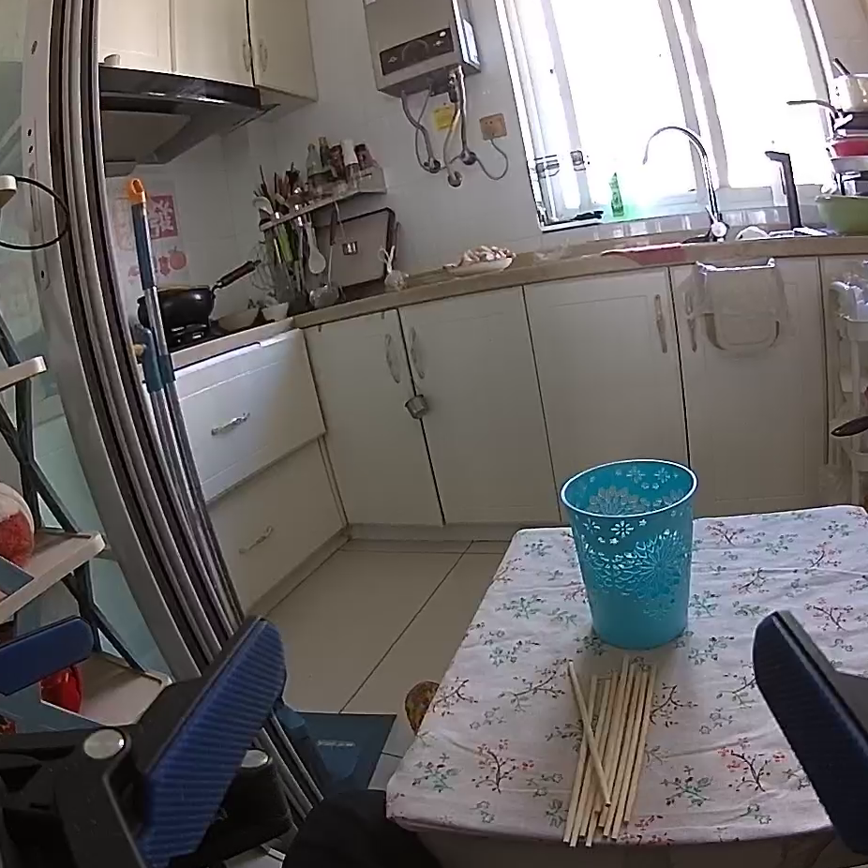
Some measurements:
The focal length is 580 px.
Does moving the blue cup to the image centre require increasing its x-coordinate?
no
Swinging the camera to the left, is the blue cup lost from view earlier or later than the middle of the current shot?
earlier
